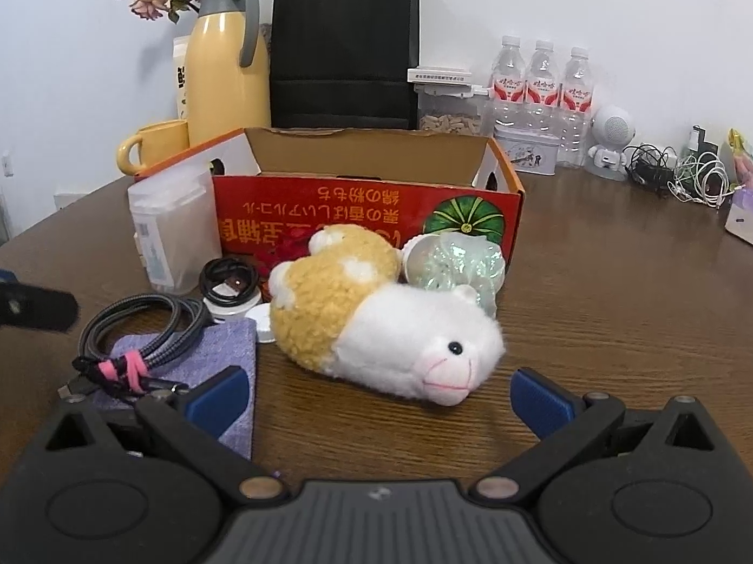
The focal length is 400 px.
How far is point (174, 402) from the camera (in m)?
0.092
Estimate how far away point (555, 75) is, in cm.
61.4
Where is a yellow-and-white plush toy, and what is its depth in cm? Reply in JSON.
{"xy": [342, 318], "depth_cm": 18.5}
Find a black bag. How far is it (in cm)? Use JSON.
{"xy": [346, 32], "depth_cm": 58.2}
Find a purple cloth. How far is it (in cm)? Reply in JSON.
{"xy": [225, 344], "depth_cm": 21.7}
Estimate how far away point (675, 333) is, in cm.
24.4
